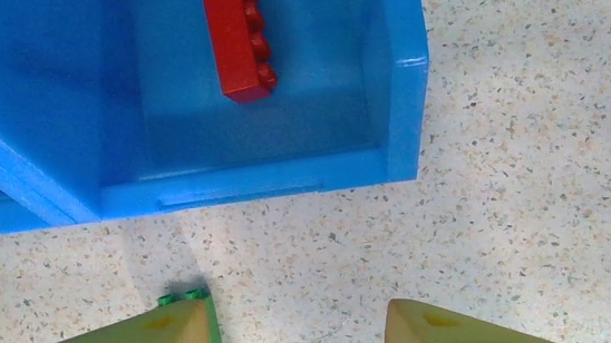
> Looking at the image, is the blue tray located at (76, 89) situated on the gripper's left or right?
Left
> How far to go forward till I'm level with the blue tray?
About 12.5 cm
> Quick one: in the hand's frame, is the blue tray up or down from the tool line, and how far?
1.3 cm up
